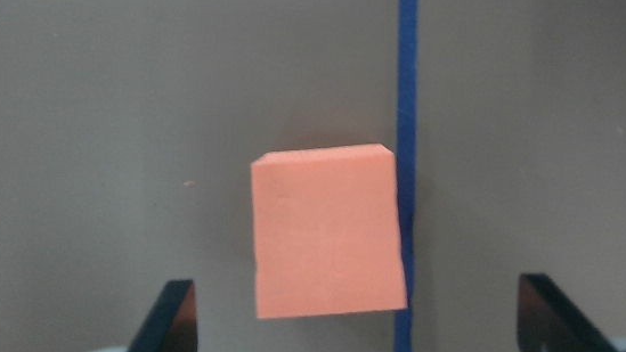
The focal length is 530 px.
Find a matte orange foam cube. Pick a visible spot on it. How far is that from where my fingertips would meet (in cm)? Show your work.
Where the fingertips would meet: at (353, 290), depth ≈ 16.0 cm
Matte orange foam cube: at (325, 203), depth ≈ 21.2 cm
Ahead = object depth − fingertip depth = 21.2 − 16.0 = 5.2 cm
Right of the fingertips ≈ -0.7 cm
Down from the fingertips ≈ -1.6 cm
Distance = √(ahead² + right² + down²) = √(5.2² + (-0.7)² + (-1.6)²) = 5.5 cm
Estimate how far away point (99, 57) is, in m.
0.275
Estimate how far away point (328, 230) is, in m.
0.212
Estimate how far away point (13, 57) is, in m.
0.276
